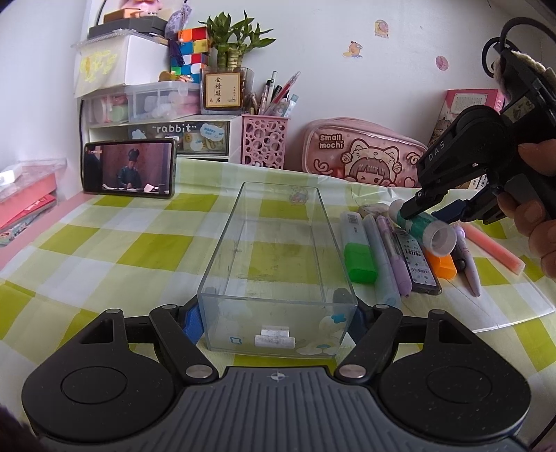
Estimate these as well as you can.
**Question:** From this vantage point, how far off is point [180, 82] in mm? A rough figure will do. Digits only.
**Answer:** 271

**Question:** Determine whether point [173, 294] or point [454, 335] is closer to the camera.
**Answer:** point [454, 335]

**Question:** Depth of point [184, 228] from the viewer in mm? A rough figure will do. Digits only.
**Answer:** 242

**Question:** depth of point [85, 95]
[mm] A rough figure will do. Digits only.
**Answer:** 242

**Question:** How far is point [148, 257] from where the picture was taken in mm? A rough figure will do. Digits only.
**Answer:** 195

